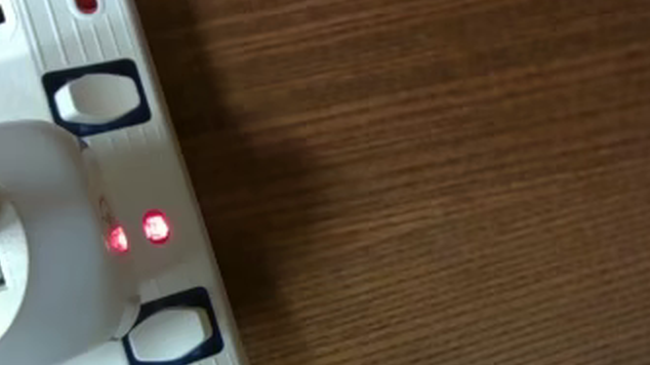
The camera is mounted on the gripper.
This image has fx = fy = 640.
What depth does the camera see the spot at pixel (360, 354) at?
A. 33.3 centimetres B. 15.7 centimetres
B
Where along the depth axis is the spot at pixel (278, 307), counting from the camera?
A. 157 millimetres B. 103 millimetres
A
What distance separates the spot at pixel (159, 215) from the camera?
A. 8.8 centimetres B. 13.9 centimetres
B
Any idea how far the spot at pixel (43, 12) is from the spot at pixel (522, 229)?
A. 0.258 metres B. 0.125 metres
B
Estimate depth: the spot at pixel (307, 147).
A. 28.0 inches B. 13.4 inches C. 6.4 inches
C
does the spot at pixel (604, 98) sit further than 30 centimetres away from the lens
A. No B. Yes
A
